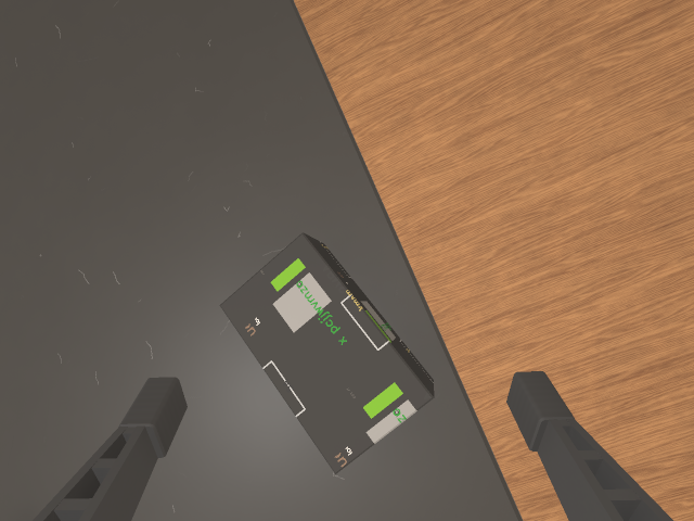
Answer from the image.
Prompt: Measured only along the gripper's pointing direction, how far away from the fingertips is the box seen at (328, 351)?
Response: 53 millimetres.

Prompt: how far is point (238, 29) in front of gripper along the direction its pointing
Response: 220 millimetres.

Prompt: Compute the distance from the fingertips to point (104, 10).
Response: 345 millimetres.

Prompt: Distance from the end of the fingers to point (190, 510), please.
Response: 186 millimetres.

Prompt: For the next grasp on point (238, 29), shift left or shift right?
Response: Left.

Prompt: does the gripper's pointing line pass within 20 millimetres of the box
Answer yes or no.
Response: No.

